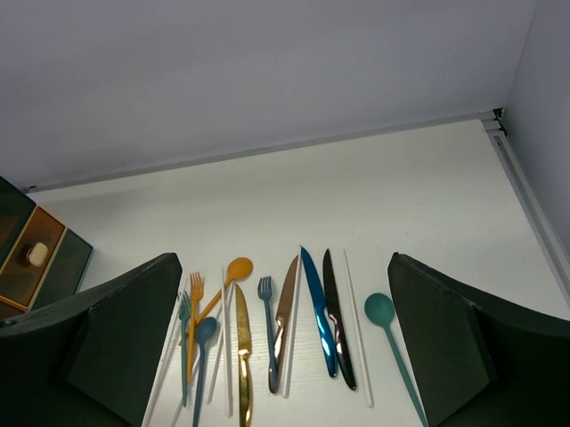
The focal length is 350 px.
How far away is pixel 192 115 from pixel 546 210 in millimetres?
662

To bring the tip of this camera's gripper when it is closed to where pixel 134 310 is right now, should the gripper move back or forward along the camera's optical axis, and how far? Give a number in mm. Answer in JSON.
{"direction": "back", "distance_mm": 43}

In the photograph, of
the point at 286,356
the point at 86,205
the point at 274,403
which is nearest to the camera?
the point at 274,403

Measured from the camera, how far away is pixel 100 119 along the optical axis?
2.438 feet

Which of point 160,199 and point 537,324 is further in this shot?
point 160,199

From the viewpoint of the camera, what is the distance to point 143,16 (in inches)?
22.31

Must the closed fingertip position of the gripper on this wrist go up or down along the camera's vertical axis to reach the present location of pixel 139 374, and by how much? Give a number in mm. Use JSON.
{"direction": "down", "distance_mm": 31}

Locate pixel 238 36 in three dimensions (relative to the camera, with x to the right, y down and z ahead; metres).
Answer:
(-0.074, -0.298, 0.589)

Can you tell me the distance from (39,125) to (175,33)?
0.406 meters

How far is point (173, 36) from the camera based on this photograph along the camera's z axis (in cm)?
59.1

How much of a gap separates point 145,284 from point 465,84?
709mm

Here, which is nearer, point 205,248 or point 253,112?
point 205,248

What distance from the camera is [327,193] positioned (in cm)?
65.9

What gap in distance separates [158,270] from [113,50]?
0.631 metres

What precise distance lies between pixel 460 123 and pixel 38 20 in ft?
2.549

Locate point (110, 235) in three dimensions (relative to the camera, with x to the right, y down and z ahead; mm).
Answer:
(-359, 49, 733)

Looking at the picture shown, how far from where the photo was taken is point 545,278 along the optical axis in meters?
0.478

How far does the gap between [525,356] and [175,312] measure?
0.586 metres

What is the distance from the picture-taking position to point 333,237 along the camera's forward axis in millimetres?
599

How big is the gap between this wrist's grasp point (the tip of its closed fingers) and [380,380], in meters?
0.387

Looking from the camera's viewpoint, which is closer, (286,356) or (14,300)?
(286,356)

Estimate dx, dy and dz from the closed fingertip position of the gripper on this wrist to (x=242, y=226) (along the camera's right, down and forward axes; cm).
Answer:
(-7.4, 0.6, 51.3)

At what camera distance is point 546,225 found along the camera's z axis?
537mm

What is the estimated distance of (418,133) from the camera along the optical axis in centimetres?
69.3

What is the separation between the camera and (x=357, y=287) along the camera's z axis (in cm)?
53.6

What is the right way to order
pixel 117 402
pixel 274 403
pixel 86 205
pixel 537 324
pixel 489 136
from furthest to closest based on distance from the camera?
pixel 86 205, pixel 489 136, pixel 274 403, pixel 117 402, pixel 537 324

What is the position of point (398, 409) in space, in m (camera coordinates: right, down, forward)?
(0.144, 0.245, 0.430)
